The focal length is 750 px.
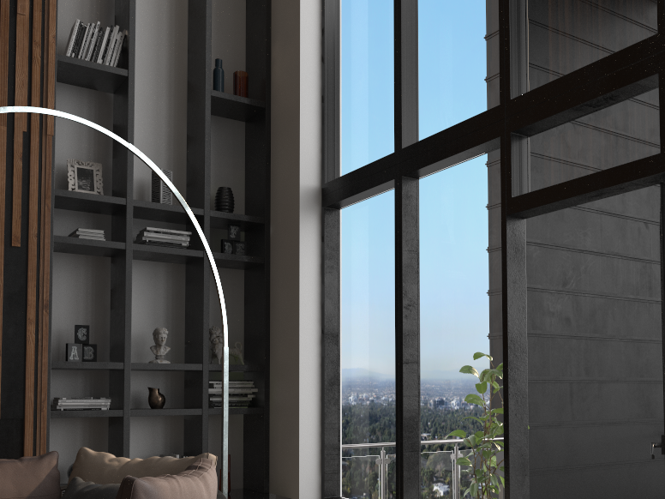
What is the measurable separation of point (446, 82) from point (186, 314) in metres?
2.34

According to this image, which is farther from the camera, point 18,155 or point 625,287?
point 625,287

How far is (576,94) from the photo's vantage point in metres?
3.27

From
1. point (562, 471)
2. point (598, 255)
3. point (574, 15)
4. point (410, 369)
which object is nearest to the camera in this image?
point (574, 15)

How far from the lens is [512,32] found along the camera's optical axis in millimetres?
3687

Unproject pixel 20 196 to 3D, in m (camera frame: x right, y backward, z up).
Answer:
(-1.74, -4.34, 0.28)

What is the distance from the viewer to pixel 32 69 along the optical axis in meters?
4.50

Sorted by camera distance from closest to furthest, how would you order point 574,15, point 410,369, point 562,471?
point 574,15
point 410,369
point 562,471

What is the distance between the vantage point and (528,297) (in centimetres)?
677

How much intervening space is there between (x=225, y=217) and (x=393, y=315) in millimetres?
1437

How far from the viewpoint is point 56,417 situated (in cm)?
437

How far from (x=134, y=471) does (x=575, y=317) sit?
502 centimetres

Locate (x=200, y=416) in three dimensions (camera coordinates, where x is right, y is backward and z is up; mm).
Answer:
(-861, -4844, -1088)

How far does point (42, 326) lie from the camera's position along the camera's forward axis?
4.28 m

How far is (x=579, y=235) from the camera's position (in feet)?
23.8

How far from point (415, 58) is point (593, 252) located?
3.68 metres

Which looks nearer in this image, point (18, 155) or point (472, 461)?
point (472, 461)

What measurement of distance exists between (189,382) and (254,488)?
2.83 feet

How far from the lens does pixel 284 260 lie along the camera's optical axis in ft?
16.7

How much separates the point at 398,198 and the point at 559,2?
1296mm

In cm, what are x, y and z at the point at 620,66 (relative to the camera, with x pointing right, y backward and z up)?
(116, -309, 73)

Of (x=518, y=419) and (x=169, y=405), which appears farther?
(x=169, y=405)

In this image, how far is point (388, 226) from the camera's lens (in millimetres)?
4552
